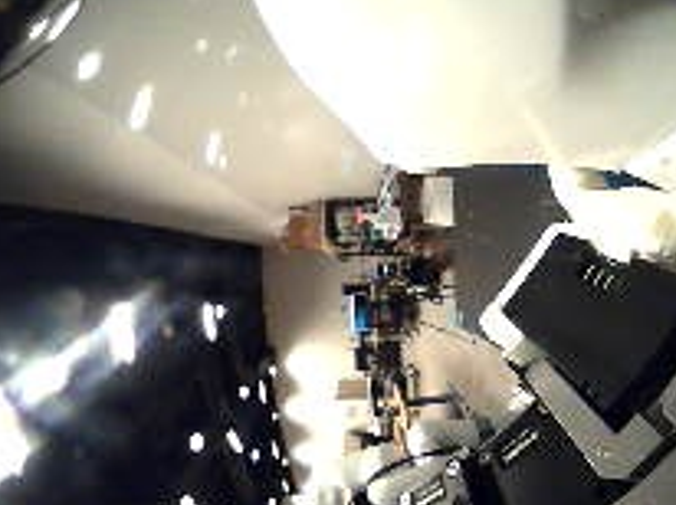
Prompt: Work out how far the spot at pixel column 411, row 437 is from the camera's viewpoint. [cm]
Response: ~43.1 cm

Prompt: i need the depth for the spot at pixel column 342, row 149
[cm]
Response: ~156.5 cm

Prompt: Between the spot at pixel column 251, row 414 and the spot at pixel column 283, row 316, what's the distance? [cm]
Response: ~231.3 cm

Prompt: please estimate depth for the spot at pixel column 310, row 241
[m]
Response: ~2.542 m

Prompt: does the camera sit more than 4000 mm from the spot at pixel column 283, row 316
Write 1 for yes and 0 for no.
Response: 1

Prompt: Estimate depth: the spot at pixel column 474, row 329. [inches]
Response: ~26.0 in

